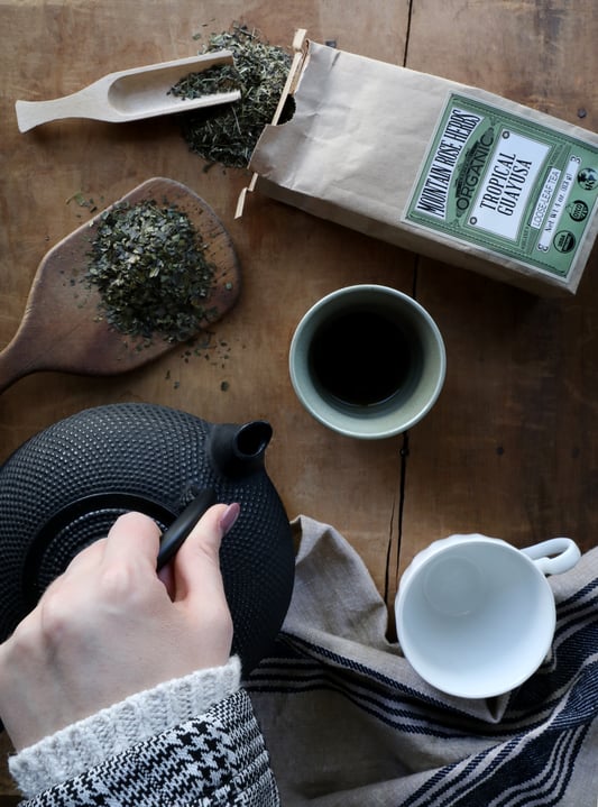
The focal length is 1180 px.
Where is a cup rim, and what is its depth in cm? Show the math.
Pixel: (412, 647)
Endpoints: (432, 542), (506, 693)
Size in the image = sqrt((506 - 432)^2 + (693 - 542)^2) = 168 px
True size ≈ 9.1 cm
Depth = focal length * true size / size in the image = 1180 * 9.1 / 168 = 63.9 cm
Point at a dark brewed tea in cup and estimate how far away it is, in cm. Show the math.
Pixel: (360, 357)
Endpoints: (309, 352), (411, 361)
Size in the image = sqrt((411 - 309)^2 + (361 - 352)^2) = 102 px
True size ≈ 5.8 cm
Depth = focal length * true size / size in the image = 1180 * 5.8 / 102 = 67.1 cm
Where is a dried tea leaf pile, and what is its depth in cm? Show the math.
Pixel: (244, 113)
Endpoints: (209, 162), (259, 37)
Size in the image = sqrt((259 - 209)^2 + (162 - 37)^2) = 135 px
True size ≈ 7.5 cm
Depth = focal length * true size / size in the image = 1180 * 7.5 / 135 = 65.6 cm
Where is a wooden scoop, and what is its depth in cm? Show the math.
Pixel: (129, 93)
Endpoints: (17, 118), (232, 62)
Size in the image = sqrt((232 - 17)^2 + (118 - 62)^2) = 222 px
True size ≈ 12.5 cm
Depth = focal length * true size / size in the image = 1180 * 12.5 / 222 = 66.4 cm
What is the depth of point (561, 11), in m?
0.67
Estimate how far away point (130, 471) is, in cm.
55.2
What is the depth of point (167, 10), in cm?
66.8
